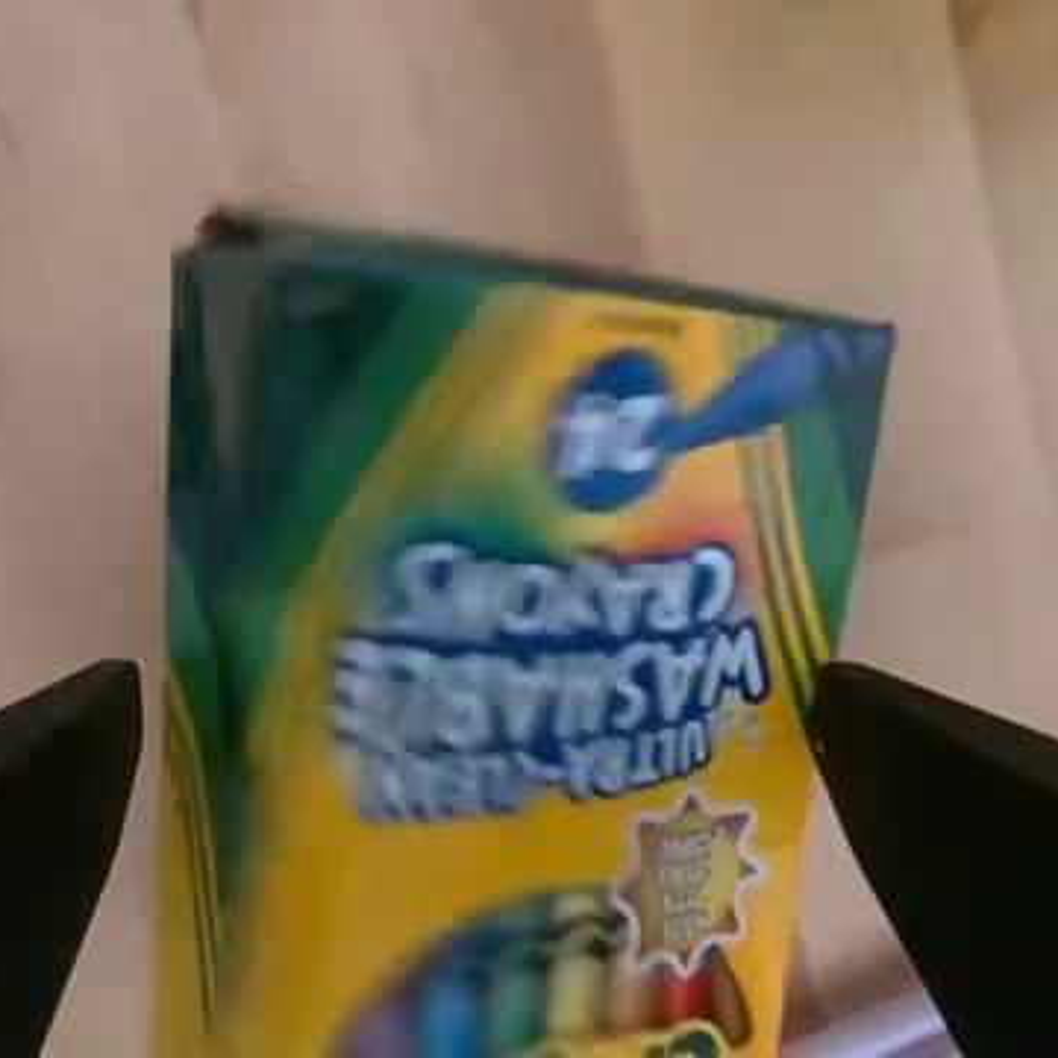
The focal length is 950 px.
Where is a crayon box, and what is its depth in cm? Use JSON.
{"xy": [518, 456], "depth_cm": 8.9}
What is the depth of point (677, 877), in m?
0.101
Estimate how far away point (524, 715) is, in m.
0.094
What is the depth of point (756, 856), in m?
0.105
